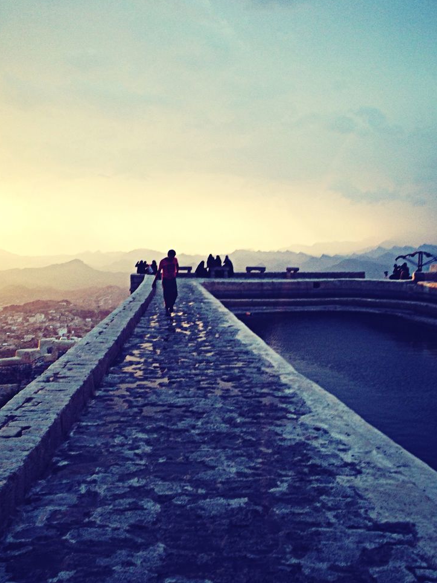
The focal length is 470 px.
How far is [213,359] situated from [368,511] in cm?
465

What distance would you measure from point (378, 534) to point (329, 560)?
422 millimetres

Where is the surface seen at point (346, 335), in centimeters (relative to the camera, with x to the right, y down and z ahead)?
(386, 135, 1440)

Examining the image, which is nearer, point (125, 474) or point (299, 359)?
point (125, 474)

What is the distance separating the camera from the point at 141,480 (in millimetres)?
3435

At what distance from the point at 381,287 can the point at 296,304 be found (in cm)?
370

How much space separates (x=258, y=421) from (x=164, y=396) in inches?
53.8

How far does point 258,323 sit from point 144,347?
30.4 ft

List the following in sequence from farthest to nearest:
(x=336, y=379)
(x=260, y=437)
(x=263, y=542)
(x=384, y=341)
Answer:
1. (x=384, y=341)
2. (x=336, y=379)
3. (x=260, y=437)
4. (x=263, y=542)

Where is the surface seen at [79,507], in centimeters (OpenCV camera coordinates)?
(-93, 144, 306)

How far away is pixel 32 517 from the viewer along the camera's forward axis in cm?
296

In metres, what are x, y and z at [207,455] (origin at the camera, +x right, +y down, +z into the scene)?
(-0.09, 1.37, 3.88)

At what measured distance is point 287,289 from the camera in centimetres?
2137

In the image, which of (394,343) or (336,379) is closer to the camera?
(336,379)

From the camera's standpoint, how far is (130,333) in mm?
9975

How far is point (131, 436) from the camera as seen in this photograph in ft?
14.1

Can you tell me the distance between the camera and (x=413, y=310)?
60.8ft

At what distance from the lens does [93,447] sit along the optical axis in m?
4.05

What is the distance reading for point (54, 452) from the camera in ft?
12.9

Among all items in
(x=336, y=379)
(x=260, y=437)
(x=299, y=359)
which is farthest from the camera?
(x=299, y=359)

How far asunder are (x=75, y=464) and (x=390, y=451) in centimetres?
260

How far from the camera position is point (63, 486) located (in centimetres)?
336

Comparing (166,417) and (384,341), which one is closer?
(166,417)
